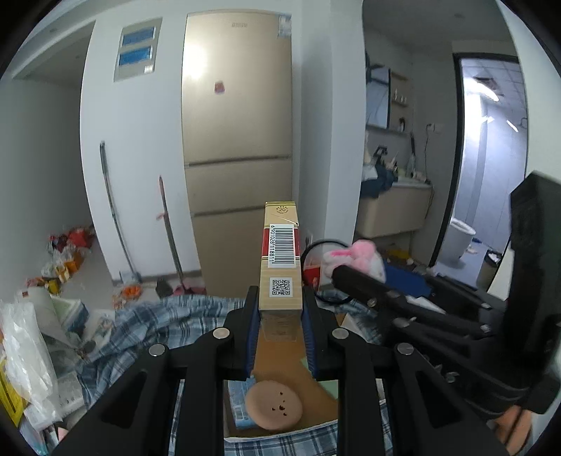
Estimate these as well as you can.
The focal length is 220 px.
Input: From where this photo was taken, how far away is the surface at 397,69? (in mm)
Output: Depth: 1326 mm.
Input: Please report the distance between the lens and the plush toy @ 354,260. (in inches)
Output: I'd say 5.5 in.
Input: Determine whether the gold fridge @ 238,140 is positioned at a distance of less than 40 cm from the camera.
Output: No.
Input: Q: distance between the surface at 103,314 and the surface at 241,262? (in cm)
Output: 84.8 cm
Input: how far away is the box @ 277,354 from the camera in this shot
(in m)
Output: The camera is 0.329 m from the box @ 277,354.
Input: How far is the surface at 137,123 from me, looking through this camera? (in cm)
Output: About 107.4 cm.
